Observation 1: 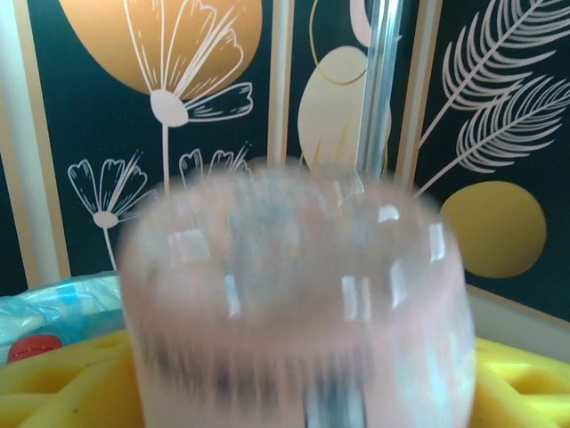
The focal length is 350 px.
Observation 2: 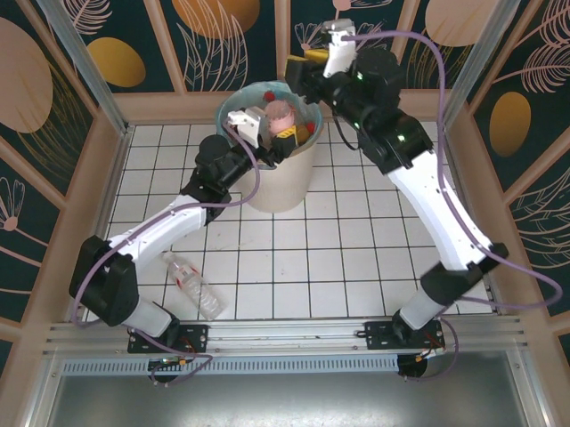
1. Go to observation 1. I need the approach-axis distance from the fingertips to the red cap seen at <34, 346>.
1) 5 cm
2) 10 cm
2)
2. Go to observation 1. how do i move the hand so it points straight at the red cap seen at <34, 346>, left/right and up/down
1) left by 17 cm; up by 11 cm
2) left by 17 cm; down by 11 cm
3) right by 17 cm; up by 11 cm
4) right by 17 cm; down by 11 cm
2)
